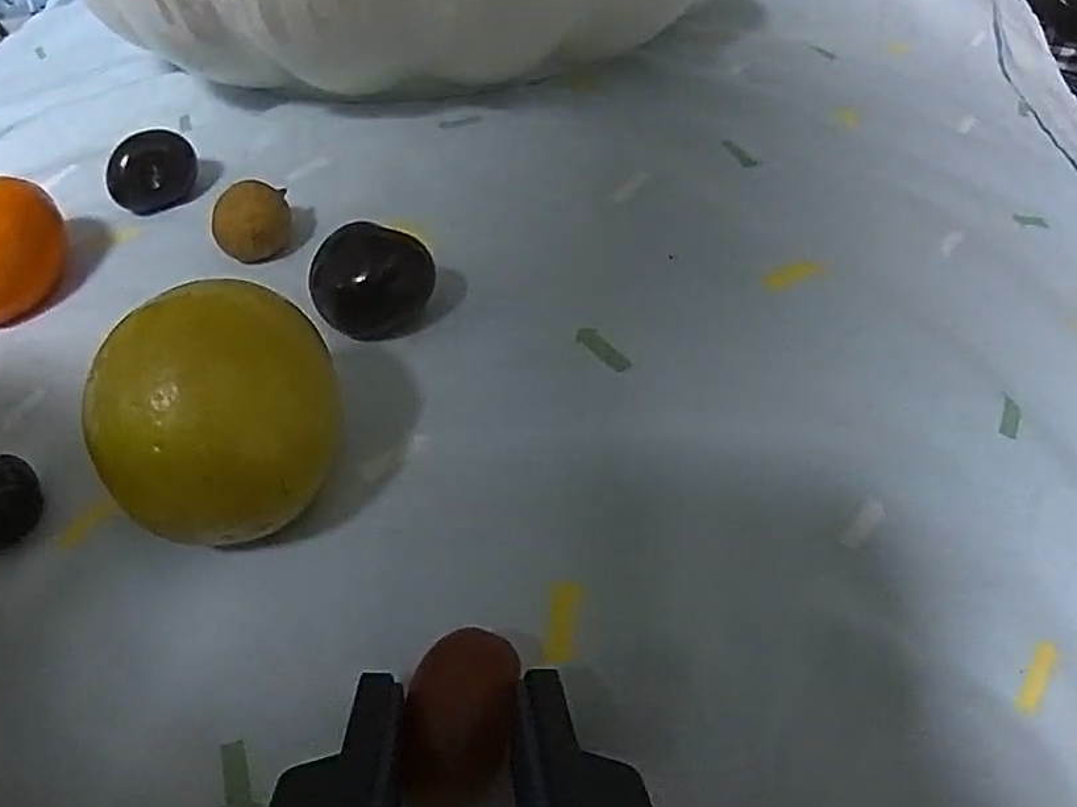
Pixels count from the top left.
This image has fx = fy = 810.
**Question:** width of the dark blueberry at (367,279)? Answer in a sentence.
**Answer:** The breadth of the dark blueberry at (367,279) is about 2.8 cm.

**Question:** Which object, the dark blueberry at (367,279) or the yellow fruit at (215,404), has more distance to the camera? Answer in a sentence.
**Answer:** Given the dark blueberry at (367,279) and the yellow fruit at (215,404), the farther one from the lens is the dark blueberry.

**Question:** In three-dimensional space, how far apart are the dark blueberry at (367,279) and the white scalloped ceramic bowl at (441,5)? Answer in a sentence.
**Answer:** Between the dark blueberry at (367,279) and the white scalloped ceramic bowl at (441,5), the distance is 9.2 cm.

